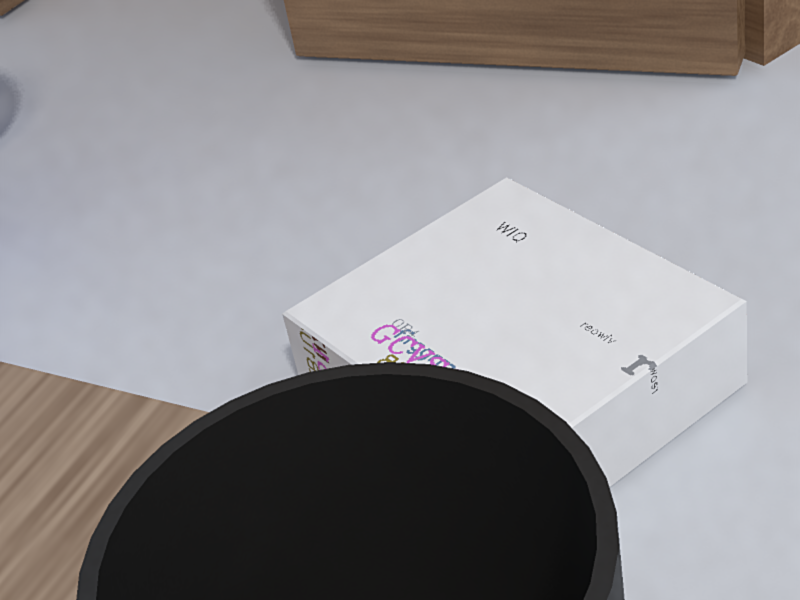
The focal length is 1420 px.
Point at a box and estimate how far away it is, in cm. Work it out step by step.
Location: (540, 320)
Edge pixels: (366, 263), (730, 394)
Apparent span = √((730 - 366)² + (394 - 263)²) = 387 px
True span ≈ 9.7 cm
Distance = focal length × true span / apparent span = 1420 × 9.7 / 387 = 35.6 cm
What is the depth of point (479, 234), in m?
0.37
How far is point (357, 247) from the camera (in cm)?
42.2
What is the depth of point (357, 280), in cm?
36.3
